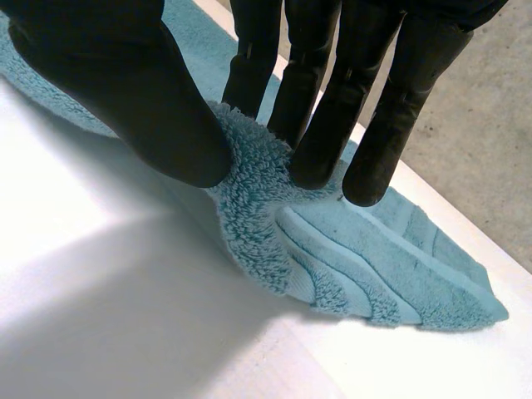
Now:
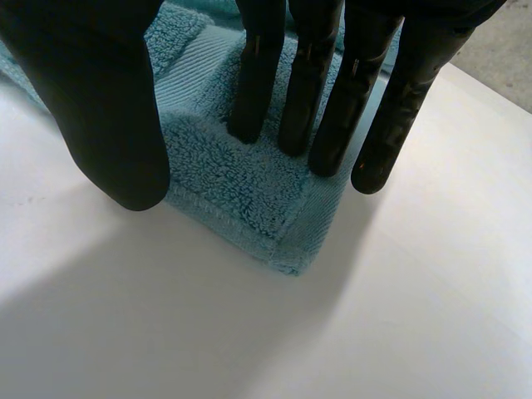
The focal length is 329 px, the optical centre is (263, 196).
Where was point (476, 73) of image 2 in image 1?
[502, 243]
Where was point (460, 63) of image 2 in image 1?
[488, 230]
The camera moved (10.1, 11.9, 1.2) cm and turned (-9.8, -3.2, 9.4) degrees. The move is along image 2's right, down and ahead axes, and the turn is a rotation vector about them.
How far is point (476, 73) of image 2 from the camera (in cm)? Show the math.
Same point in image 1: (502, 243)
Lens distortion: small
Without the rotation = (502, 243) rotated by (9.8, 3.2, -9.4) degrees = (531, 145)
Parallax in y = 145 - 73 = 72 px
Pixels from centre = 145 - 196 = -51 px
Depth = (focal length * move down - pixels from centre * move ahead) / parallax = (329 * 11.9 - (-51) * 1.2) / 72 = (3915.1 - (-61.2)) / 72 = 3976.3 / 72 = 55.2 cm
